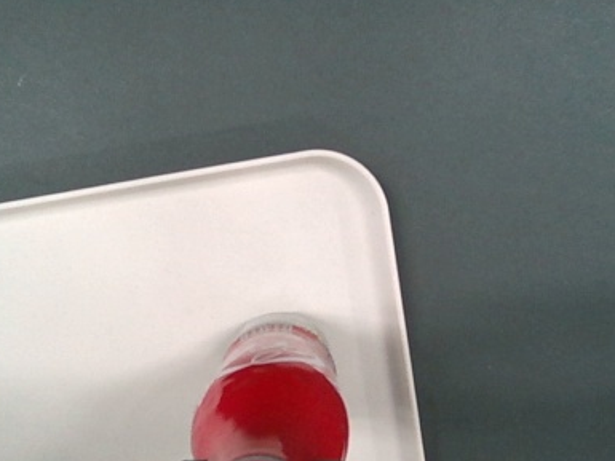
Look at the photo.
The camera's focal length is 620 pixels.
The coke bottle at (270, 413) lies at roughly 16 cm from the camera.
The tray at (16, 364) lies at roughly 28 cm from the camera.
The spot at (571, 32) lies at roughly 28 cm from the camera.
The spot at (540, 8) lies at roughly 28 cm from the camera.
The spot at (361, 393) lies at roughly 28 cm from the camera.
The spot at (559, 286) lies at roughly 28 cm from the camera.
